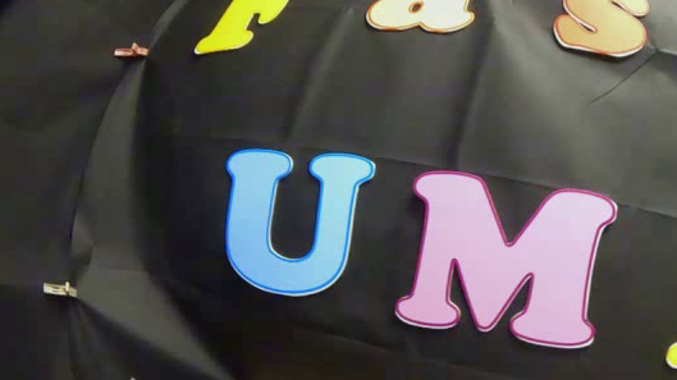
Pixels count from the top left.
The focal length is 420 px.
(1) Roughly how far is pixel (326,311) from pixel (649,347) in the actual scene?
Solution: Around 632 millimetres.
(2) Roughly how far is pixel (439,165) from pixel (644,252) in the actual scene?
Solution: Around 424 millimetres.
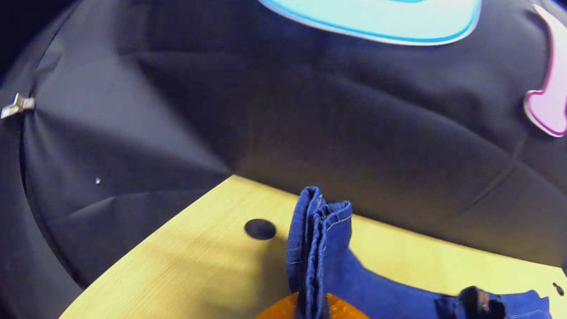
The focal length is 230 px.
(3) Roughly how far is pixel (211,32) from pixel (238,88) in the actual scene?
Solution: Around 119 millimetres.
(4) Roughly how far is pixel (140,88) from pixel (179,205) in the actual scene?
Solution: Around 307 millimetres.
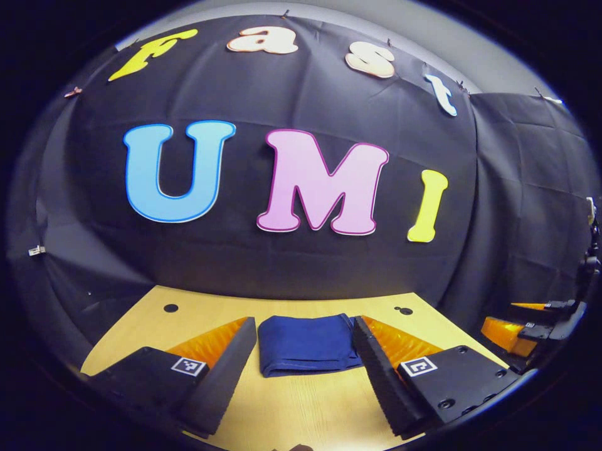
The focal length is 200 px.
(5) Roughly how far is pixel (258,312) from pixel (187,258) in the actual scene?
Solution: Around 320 millimetres.
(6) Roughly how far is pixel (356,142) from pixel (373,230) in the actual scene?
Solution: Around 321 millimetres.
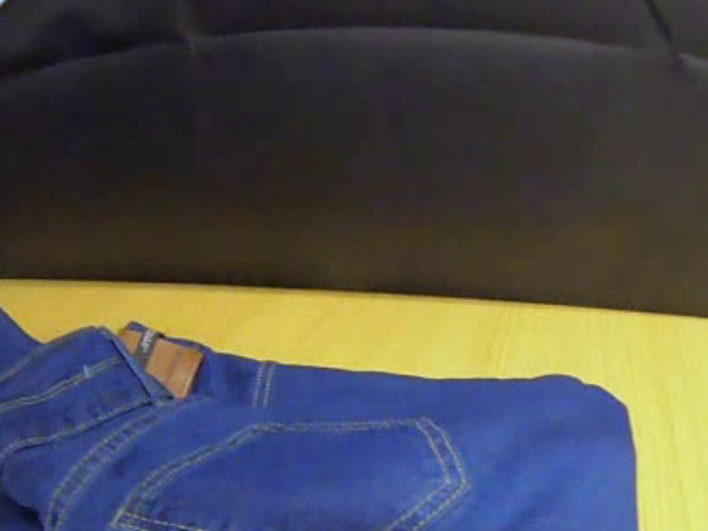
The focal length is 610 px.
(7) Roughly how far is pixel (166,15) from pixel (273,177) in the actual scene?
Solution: Around 176 millimetres.
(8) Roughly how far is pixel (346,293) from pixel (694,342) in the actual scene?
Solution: Around 271 millimetres.
